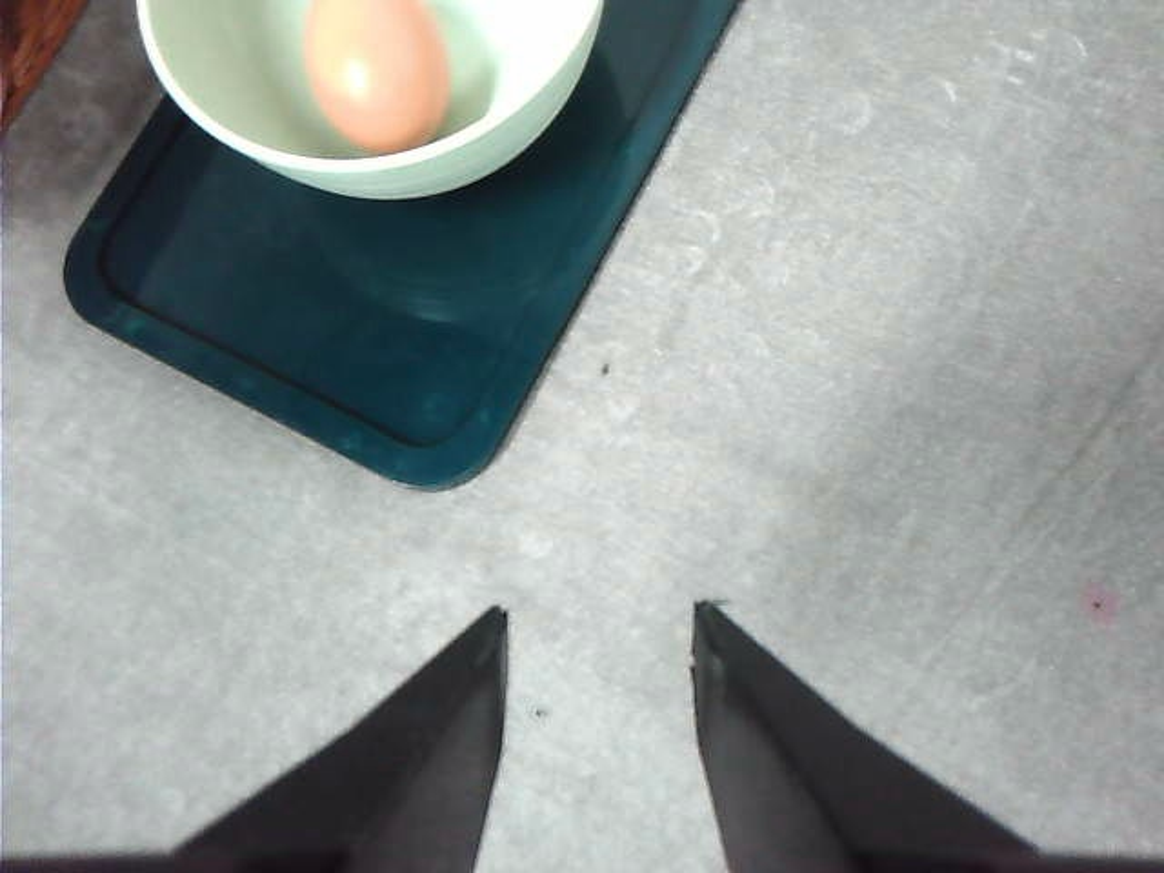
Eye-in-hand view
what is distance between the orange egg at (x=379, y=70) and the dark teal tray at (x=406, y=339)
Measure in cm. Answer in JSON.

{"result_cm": 7.9}

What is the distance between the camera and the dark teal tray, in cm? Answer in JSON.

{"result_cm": 26.4}

